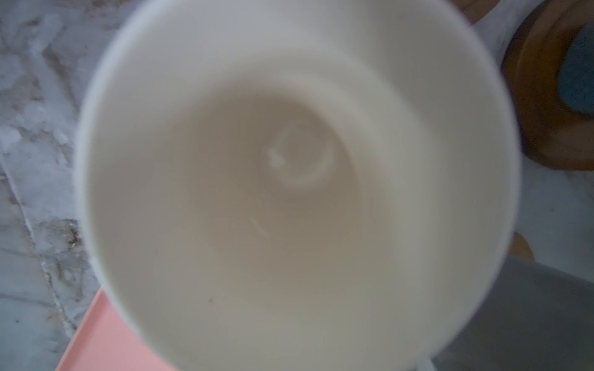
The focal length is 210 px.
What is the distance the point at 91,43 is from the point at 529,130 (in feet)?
0.948

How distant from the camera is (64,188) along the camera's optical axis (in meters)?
0.151

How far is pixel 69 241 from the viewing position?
157 mm

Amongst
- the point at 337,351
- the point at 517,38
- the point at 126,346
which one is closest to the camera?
the point at 337,351

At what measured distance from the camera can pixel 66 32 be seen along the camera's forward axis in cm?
13.7

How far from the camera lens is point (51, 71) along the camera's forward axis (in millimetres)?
140

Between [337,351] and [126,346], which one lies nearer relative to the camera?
[337,351]

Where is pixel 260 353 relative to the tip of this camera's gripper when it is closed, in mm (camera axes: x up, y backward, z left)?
(12, 44, 8)

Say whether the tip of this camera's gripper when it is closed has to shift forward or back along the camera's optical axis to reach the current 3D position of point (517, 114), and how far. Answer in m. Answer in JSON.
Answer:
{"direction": "forward", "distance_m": 0.037}

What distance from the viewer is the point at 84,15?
0.135 meters

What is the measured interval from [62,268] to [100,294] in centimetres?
4.4

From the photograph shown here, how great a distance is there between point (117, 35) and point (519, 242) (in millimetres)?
304

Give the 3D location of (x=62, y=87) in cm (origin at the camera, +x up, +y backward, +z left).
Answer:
(6.1, -14.2, 15.6)

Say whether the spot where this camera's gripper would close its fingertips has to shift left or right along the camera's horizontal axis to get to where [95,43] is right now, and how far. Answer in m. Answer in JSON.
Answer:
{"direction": "left", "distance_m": 0.131}

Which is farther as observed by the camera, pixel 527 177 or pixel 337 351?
pixel 527 177

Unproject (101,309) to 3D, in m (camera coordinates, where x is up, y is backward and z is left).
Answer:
(-0.088, -0.157, 0.144)

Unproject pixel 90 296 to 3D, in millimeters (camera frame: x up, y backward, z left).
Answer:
(-82, -162, 157)

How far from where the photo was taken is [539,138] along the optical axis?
0.132 m

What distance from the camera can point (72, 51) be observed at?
0.454 feet

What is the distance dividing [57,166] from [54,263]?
2.78 inches

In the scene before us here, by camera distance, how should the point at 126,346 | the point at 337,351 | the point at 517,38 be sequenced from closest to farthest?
the point at 337,351 → the point at 517,38 → the point at 126,346

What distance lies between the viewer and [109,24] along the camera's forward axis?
0.446 ft

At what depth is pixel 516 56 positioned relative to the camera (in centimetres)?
12.9

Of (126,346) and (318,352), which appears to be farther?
(126,346)

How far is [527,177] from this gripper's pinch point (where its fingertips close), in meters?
0.179

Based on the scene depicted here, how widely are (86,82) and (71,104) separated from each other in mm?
19

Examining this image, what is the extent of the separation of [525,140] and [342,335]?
172 millimetres
